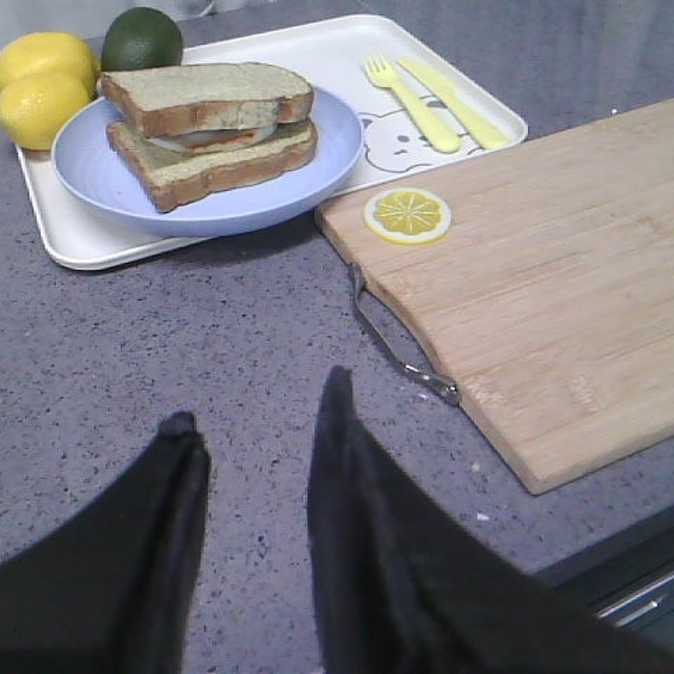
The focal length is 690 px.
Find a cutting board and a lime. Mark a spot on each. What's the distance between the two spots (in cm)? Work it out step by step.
Cutting board: pixel (565, 301), depth ≈ 40.0 cm
Lime: pixel (143, 38), depth ≈ 57.2 cm
Offset across the image ≈ 35.1 cm
Depth offset = 57.2 - 40.0 = 17.2 cm
Distance = √(offset across the image² + depth offset²) = √(35.1² + 17.2²) = 39.1 cm
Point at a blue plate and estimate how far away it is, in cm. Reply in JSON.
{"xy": [90, 169], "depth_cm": 51.2}
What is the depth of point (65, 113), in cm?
52.6
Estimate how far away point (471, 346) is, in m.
0.377
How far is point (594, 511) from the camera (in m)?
0.325
